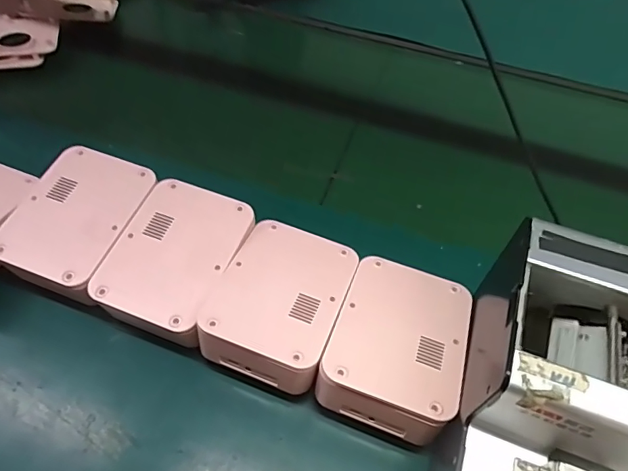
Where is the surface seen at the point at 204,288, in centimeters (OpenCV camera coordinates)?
(-8.7, 4.2, 37.1)

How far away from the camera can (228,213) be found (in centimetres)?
40.9

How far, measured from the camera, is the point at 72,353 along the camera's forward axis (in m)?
0.388

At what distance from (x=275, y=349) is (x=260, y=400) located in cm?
6.1

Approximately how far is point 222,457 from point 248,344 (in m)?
0.087

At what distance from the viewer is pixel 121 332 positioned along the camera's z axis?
39.7 cm

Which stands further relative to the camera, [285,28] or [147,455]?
[285,28]

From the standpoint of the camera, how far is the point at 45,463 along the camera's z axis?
345mm

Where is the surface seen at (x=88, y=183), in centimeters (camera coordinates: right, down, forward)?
(-20.7, -4.8, 42.9)

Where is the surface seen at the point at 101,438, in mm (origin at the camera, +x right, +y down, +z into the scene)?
(-160, 152, 352)

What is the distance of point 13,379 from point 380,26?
0.763 meters

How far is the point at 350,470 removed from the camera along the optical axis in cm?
35.0

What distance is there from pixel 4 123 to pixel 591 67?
36.00 inches

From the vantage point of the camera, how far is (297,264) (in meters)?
0.394

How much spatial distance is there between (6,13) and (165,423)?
0.661 metres

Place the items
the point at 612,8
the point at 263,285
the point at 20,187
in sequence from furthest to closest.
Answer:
the point at 612,8 → the point at 20,187 → the point at 263,285

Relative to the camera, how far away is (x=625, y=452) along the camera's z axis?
28.8 centimetres

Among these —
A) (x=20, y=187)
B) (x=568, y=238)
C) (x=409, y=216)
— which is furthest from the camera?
(x=409, y=216)

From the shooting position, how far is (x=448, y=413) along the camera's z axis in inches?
12.31

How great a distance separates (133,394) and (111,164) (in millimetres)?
206

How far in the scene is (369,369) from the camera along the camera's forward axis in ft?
1.086

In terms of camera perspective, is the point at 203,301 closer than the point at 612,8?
Yes

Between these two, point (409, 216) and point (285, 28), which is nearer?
point (409, 216)
